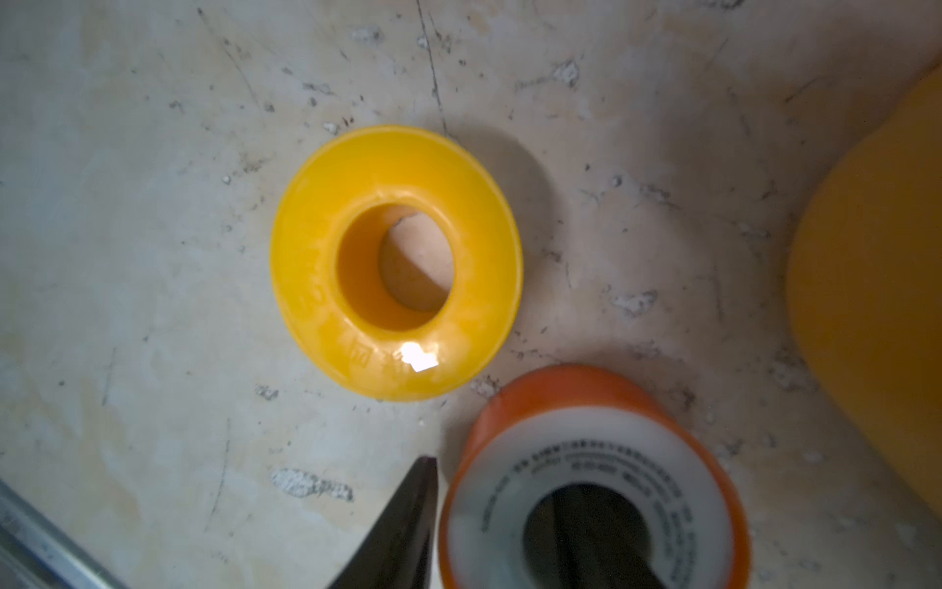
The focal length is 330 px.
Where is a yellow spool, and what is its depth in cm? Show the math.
Pixel: (397, 352)
Edge pixels: (271, 263), (522, 263)
Size in the image = 522 − 271 = 251 px
Real size ≈ 5.6 cm
Depth = focal length × real size / size in the image = 330 × 5.6 / 251 = 7.4 cm
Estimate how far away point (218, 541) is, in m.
0.111
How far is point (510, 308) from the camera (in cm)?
7.0
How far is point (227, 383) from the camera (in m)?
0.105
